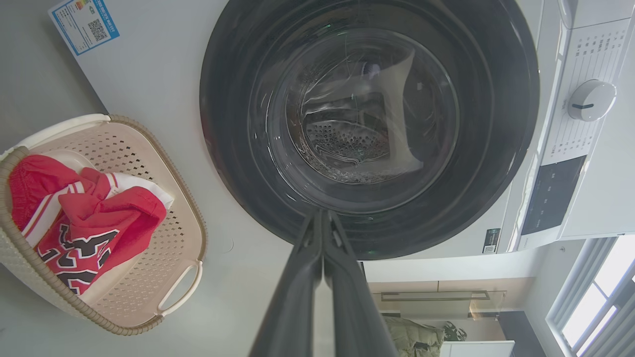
distance from the spot at pixel [142, 237] to the spot at pixel [454, 155] (mm) ... 518
depth to the spot at pixel [134, 218] (mm) ... 353
distance camera to the spot at pixel [454, 155] (mm) ... 388
depth at the spot at pixel [114, 255] (mm) ... 358
